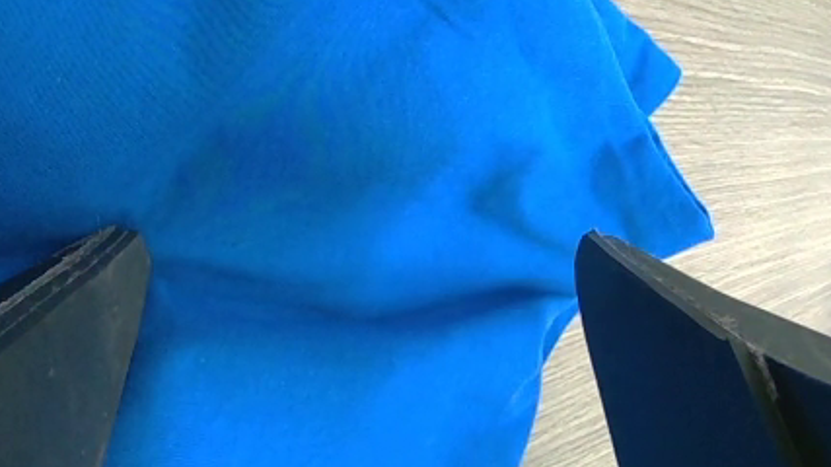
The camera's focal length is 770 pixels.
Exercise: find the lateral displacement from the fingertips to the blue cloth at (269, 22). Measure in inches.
Approximately 0.7 in left.
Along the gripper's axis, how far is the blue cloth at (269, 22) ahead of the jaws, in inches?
Something like 1.5 in.
